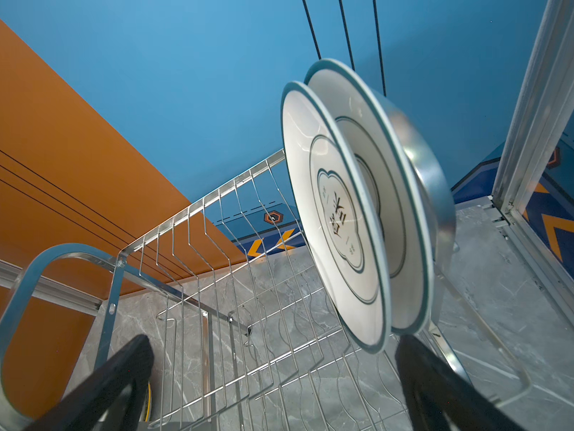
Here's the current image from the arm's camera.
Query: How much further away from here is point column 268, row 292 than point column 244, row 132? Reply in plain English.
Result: Relative to the camera, point column 268, row 292 is deeper than point column 244, row 132 by 19.9cm.
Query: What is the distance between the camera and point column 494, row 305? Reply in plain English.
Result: Measured from the camera, point column 494, row 305 is 40.3cm away.
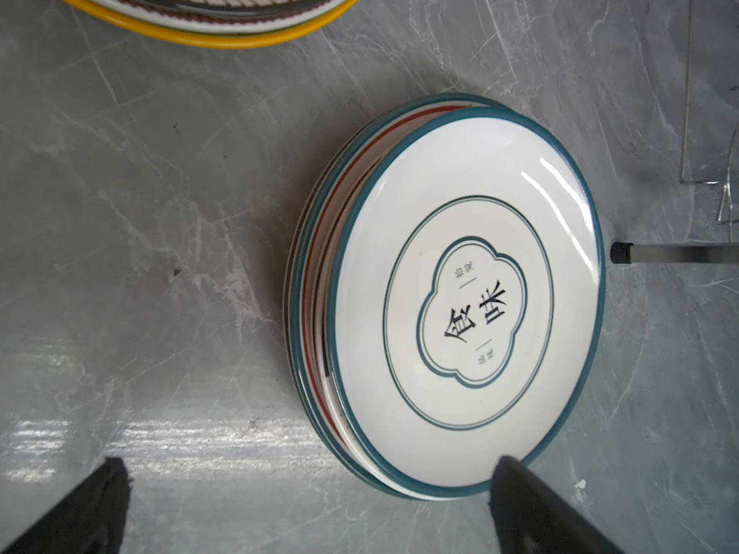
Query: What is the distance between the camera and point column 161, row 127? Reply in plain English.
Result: Measured from the camera, point column 161, row 127 is 15.0cm away.
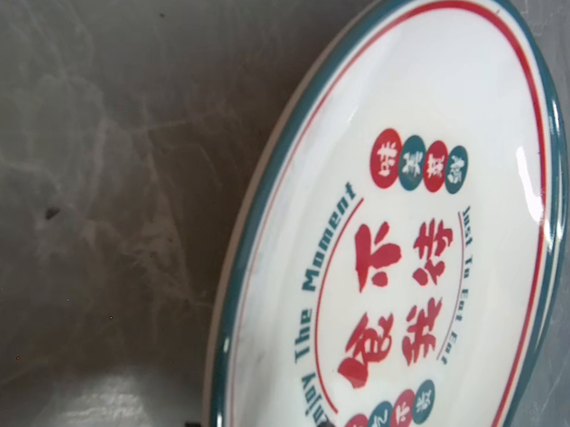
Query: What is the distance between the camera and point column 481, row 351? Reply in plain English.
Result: Measured from the camera, point column 481, row 351 is 19.5cm away.
